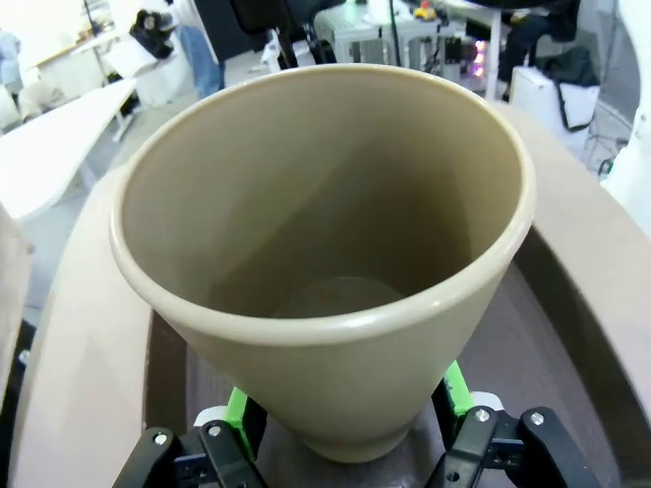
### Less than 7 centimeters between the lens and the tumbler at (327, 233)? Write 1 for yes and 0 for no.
0

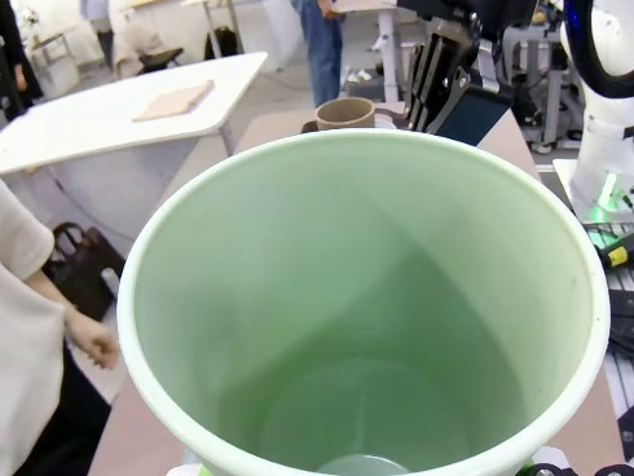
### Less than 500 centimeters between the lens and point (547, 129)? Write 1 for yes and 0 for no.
1

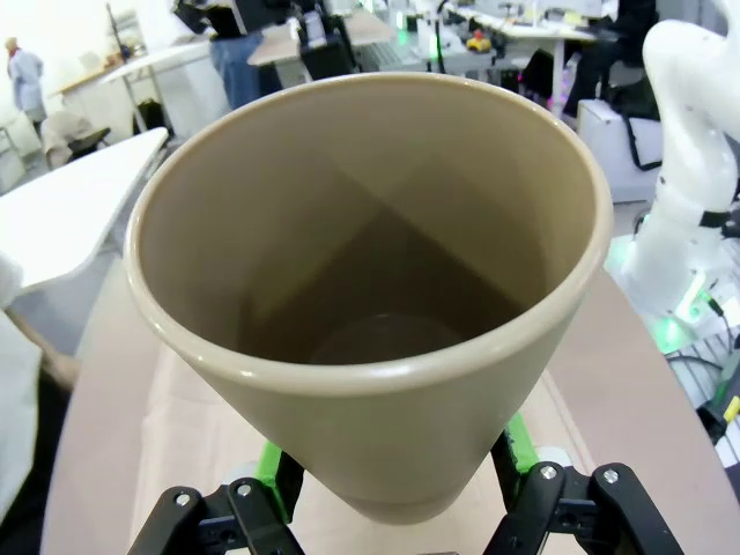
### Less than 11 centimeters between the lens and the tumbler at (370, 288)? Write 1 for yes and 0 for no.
0

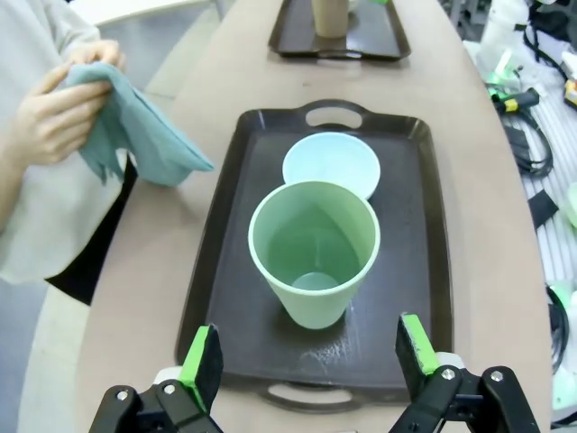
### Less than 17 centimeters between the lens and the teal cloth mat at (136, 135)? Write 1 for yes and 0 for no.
0

